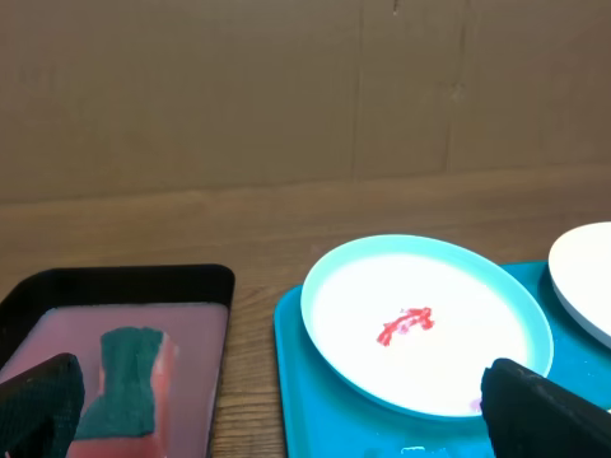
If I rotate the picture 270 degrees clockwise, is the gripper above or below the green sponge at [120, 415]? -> above
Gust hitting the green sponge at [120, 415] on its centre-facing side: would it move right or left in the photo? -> left
